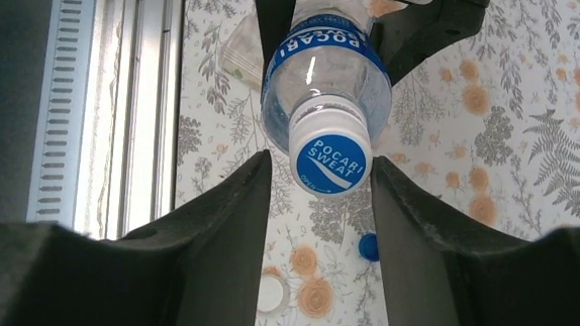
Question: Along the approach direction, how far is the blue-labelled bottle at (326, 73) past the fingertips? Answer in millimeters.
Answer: 36 mm

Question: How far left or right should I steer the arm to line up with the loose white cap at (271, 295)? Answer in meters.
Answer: left: 0.056 m

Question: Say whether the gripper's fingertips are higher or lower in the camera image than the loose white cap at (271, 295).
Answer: higher

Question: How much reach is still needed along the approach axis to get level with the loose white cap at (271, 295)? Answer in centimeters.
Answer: 4.1 cm

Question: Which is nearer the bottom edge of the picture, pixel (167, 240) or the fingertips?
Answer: pixel (167, 240)

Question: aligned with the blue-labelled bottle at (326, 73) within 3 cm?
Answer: yes

